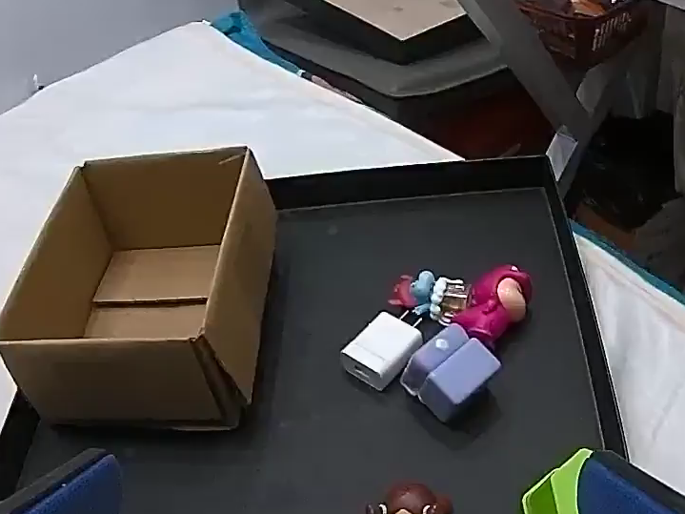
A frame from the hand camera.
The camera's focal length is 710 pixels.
Q1. Turned upside down by a half turn, would the image show the pink figurine in its left half?
(A) yes
(B) no
A1. (A) yes

Q2. If a divider were set up midway between the white charger and the green block at pixel (x=556, y=502), which compartment would the green block at pixel (x=556, y=502) end up in, from the camera's view: right or left?
(A) left
(B) right
A2. (B) right

